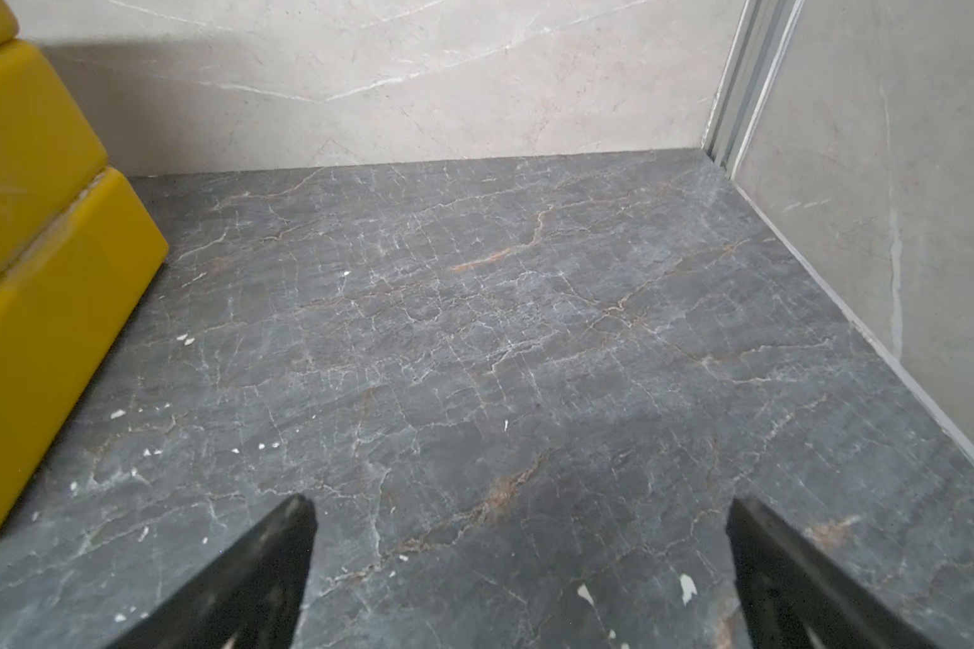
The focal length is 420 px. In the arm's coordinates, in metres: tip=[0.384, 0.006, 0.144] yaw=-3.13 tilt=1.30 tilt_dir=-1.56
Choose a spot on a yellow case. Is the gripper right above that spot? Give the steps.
Yellow case: pixel (28, 345)
Going straight down, the gripper lands at: (523, 639)
Error right in the image ≈ -0.260 m
Error up in the image ≈ 0.099 m
Image right, in the arm's axes = (cos(yaw), sin(yaw)) = (cos(-3.13), sin(-3.13)) = (-1.000, -0.012)
Image up, in the arm's axes = (-sin(yaw), cos(yaw)) = (0.012, -1.000)
Move = error right · image right + error up · image up = -0.260 · (-1.000, -0.012) + 0.099 · (0.012, -1.000) = (0.261, -0.096) m
Goal = tip + move = (0.384, 0.006) + (0.261, -0.096) = (0.645, -0.090) m
Distance to move = √(0.261² + (-0.096)²) = 0.278 m
Lined up (within 0.02 m)? 0.278 ≥ 0.02, so no
